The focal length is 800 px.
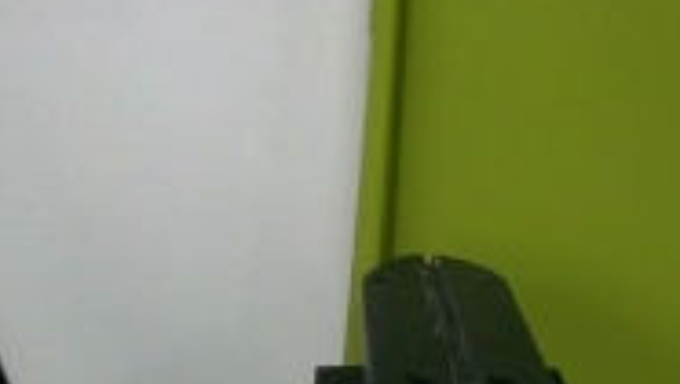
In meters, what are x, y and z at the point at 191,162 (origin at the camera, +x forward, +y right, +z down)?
(0.143, -0.026, -0.005)

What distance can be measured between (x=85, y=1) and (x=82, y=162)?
0.037 meters

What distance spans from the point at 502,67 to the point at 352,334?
55 millimetres

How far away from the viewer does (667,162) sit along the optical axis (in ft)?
0.404

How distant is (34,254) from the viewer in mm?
142

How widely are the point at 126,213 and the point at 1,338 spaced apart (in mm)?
30

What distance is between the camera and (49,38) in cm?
16.3

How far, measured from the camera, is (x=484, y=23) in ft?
0.478

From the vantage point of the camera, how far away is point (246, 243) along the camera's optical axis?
13.4cm

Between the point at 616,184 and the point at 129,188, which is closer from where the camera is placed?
the point at 616,184

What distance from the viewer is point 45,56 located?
0.161 m

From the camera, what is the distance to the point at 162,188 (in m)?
0.142

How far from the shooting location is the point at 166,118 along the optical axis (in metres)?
0.148

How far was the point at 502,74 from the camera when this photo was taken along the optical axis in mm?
139

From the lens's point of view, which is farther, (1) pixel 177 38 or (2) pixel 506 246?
(1) pixel 177 38

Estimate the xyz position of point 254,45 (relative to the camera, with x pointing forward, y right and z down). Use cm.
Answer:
(15.1, -1.6, -2.7)

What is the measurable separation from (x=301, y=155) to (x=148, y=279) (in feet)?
0.111

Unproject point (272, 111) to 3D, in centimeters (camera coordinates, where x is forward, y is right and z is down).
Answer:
(14.4, -1.2, -1.4)

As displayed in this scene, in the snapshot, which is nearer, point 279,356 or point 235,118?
point 279,356

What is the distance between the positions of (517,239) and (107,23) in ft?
0.300

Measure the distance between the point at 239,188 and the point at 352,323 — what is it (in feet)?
0.116
